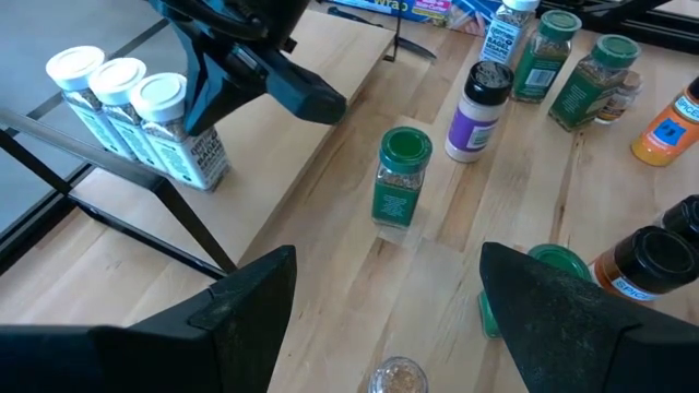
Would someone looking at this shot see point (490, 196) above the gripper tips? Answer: Yes.
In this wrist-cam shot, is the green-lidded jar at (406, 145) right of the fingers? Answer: yes
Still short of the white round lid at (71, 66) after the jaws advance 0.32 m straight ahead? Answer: no
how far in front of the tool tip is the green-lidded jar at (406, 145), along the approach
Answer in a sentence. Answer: Along the gripper's pointing direction, the green-lidded jar at (406, 145) lies ahead of the fingertips by 202 mm.
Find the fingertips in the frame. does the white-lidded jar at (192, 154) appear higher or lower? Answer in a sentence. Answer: The white-lidded jar at (192, 154) is higher in the frame.
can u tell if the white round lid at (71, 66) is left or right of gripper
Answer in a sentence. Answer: Relative to the gripper, the white round lid at (71, 66) is on the left.
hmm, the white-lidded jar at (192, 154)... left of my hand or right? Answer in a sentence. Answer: Relative to the end effector, the white-lidded jar at (192, 154) falls on the left.
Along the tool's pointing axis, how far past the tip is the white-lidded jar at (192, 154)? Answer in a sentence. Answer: Moving straight along its axis, the tool tip reaches the level of the white-lidded jar at (192, 154) after 203 mm.
